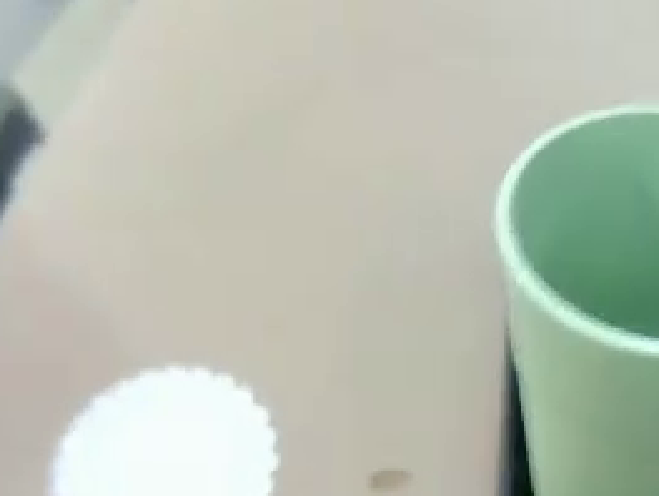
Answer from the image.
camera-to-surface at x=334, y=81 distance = 53.7 centimeters
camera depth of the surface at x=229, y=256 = 45.2 centimeters
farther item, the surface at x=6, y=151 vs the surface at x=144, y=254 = the surface at x=6, y=151
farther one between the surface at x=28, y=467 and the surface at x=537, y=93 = the surface at x=537, y=93
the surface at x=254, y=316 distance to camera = 42.3 centimeters
